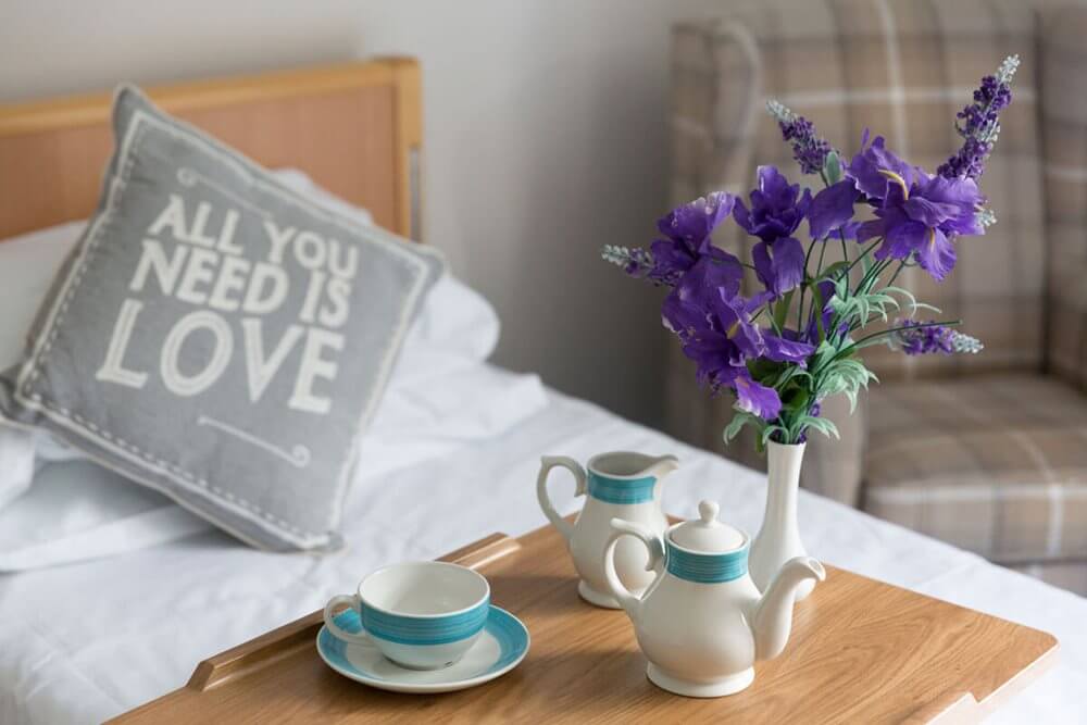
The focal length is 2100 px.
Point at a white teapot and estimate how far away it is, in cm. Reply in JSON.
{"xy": [707, 605], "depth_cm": 149.5}
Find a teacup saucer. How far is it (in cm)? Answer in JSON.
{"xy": [446, 679], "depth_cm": 152.2}
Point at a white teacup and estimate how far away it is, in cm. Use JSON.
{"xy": [416, 613], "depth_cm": 156.2}
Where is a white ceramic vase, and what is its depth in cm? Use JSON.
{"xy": [779, 519], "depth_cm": 163.7}
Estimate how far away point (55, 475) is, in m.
2.015
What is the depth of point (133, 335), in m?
1.972
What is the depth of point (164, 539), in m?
1.998
